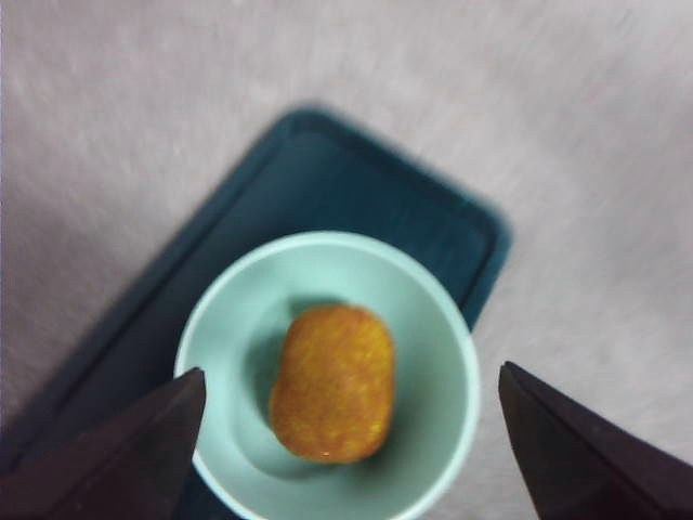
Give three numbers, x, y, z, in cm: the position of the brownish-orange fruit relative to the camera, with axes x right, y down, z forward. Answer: (-1.0, 5.1, 20.8)
